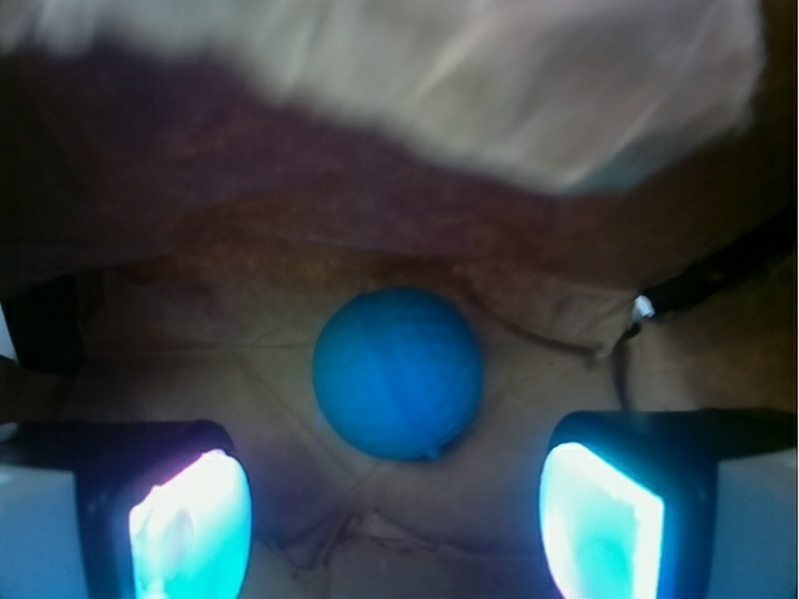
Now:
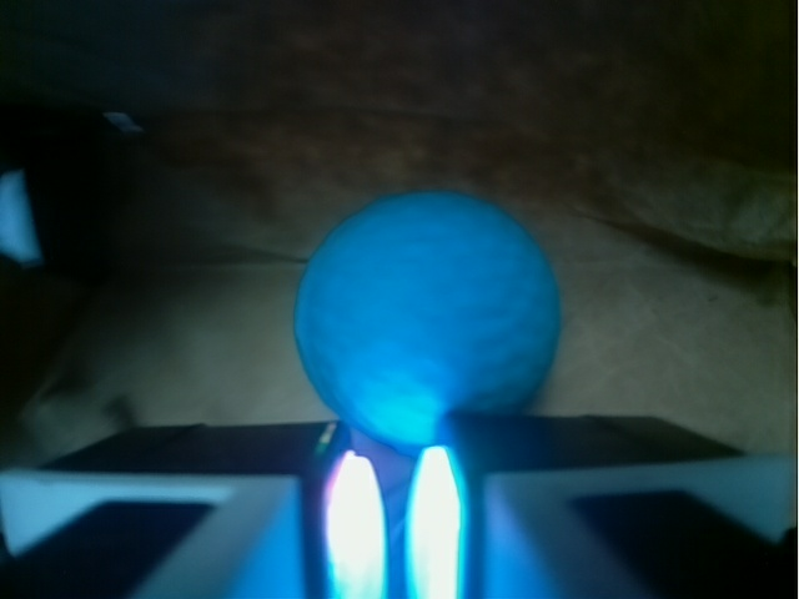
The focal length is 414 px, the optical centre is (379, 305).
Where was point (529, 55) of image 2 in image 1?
[411, 217]
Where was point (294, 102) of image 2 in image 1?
[233, 233]
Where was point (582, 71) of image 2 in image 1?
[449, 226]
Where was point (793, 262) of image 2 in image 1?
[599, 351]
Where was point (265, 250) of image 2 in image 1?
[214, 339]
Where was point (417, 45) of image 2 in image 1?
[329, 208]
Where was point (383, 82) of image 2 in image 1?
[305, 225]
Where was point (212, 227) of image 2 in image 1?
[170, 325]
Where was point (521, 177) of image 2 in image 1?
[413, 278]
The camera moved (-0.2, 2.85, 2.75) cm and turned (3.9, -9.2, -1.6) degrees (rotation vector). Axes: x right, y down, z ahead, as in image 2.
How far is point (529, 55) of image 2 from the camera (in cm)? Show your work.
Same point in image 1: (411, 217)
Lens distortion: too large to triangulate
Depth ≈ 6.7 cm
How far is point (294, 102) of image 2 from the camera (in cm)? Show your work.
Same point in image 1: (233, 233)
Lens distortion: small
With the camera's turn undone = (233, 233) rotated by (-3.9, 9.2, 1.6) degrees = (307, 261)
Parallax in y = 261 - 102 = 159 px
Pixels from centre = 261 - 305 = -44 px
Depth = (focal length · move down - pixels from centre · move ahead) / parallax = (414 · 2.85 - (-44) · 2.75) / 159 = (1179.9 - (-121)) / 159 = 1300.9 / 159 = 8.2 cm
